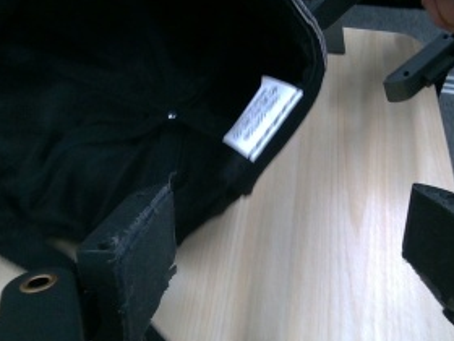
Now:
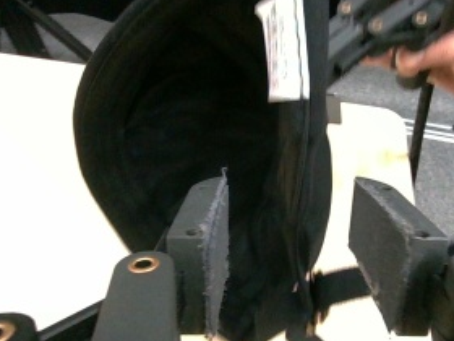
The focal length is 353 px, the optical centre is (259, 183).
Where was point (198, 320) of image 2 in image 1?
on the gripper
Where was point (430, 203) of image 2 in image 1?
hidden
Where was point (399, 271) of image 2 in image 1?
on the gripper
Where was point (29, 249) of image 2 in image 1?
out of view
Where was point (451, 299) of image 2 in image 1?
on the gripper
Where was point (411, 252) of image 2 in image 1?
on the gripper
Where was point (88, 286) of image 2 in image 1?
out of view
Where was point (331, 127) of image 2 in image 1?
[331, 58]
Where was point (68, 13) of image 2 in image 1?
out of view
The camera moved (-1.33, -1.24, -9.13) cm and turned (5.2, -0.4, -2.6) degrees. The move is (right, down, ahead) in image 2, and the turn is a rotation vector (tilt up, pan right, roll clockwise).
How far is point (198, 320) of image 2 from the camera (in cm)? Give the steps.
Same point in image 1: it moves with the camera, so can't triangulate
Depth by eye ~ 7.7 cm
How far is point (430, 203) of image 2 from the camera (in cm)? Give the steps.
Same point in image 1: hidden, so can't triangulate
Depth by eye ~ 119.7 cm
